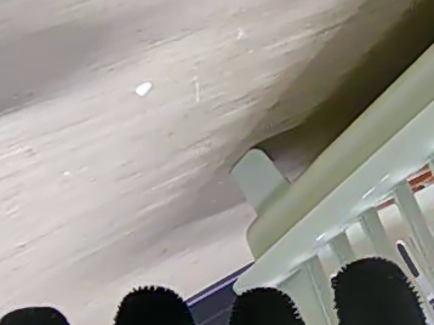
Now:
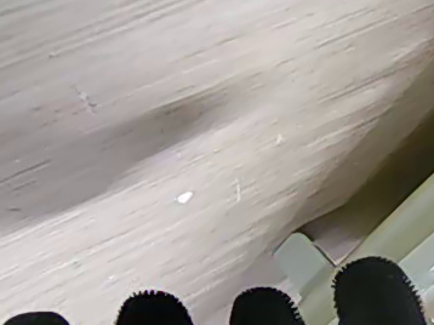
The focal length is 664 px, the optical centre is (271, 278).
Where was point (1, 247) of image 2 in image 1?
out of view
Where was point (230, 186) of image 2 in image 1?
[190, 83]
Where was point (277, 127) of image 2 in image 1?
[238, 20]
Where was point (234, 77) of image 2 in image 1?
out of view
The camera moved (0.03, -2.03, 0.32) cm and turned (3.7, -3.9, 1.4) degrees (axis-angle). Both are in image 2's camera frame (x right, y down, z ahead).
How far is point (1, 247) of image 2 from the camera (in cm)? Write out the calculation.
Match in image 1: out of view, so can't triangulate
Depth: about 18.0 cm
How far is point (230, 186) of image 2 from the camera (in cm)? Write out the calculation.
Match in image 1: (190, 83)
Lens distortion: small
Corrected for the turn = (190, 83) rotated by (-3.7, 3.9, -1.4) degrees = (232, 131)
Disparity in y = 131 - 186 = -55 px
Pixels from centre = 131 - 278 = -147 px
Depth = (focal length * move down - pixels from centre * move ahead) / disparity = (664 * (-2.03) - (-147) * 0.32) / (-55) = (-1347.92 - (-47.04)) / (-55) = -1300.88 / (-55) = 23.7 cm
